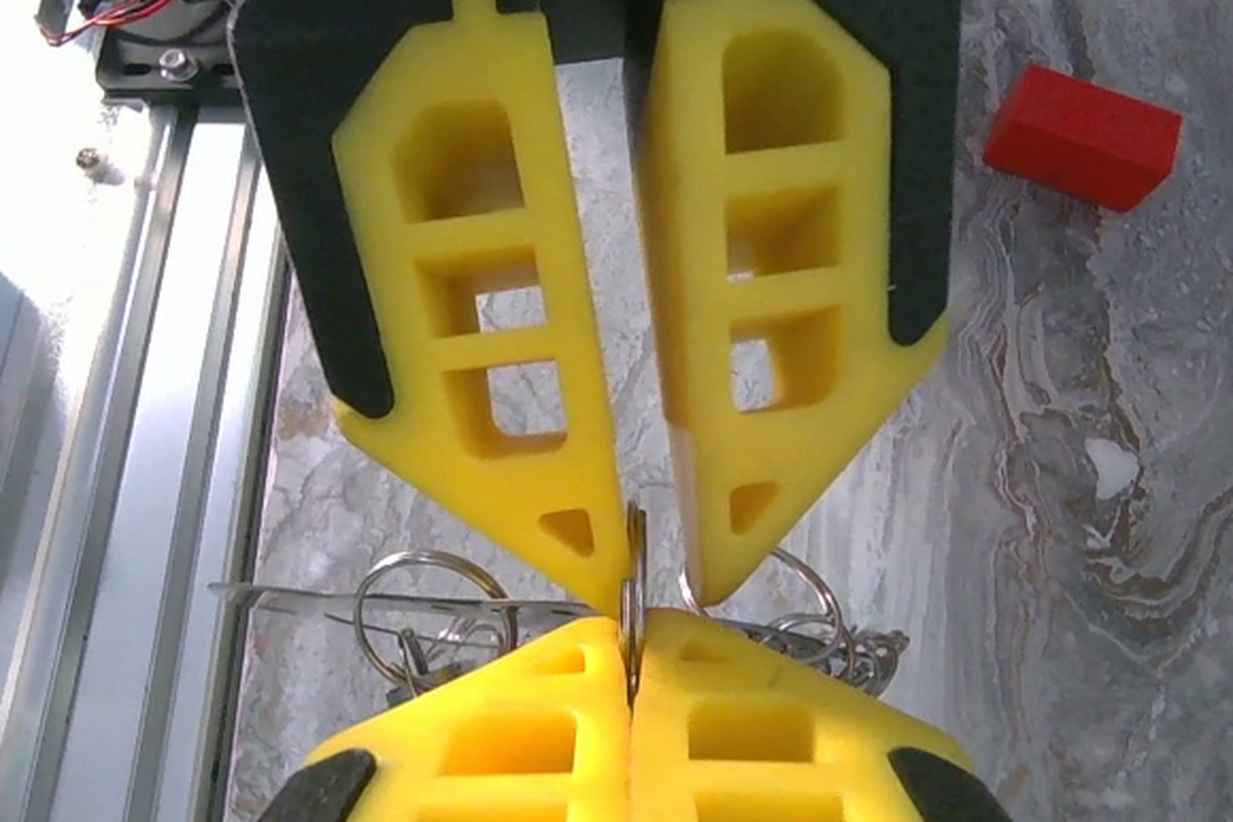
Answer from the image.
Tell me the width of the block at (1074, 137) in the real world. Use centimetres. Answer in JSON. -> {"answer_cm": 3.9}
How long is the block at (1074, 137) in actual size? Use centimetres. Answer in JSON. -> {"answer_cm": 6.3}
